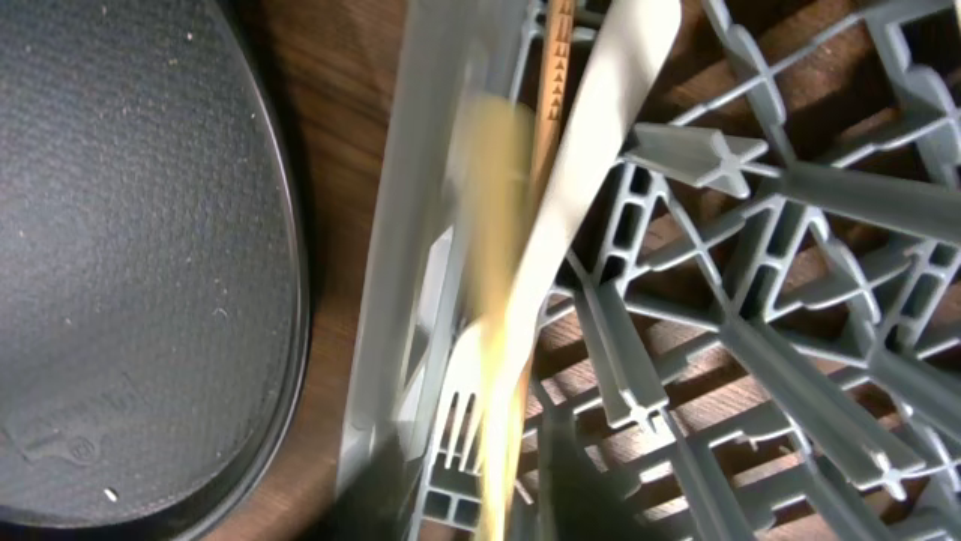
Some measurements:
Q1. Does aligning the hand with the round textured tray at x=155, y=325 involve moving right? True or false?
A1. False

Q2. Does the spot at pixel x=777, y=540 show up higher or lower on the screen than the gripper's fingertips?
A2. Lower

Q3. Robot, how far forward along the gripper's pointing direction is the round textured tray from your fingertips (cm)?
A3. 11.2

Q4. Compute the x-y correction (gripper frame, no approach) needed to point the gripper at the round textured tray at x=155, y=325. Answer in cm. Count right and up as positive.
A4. (-14.4, -4.1)

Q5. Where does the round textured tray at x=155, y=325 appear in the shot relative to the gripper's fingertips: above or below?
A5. Above

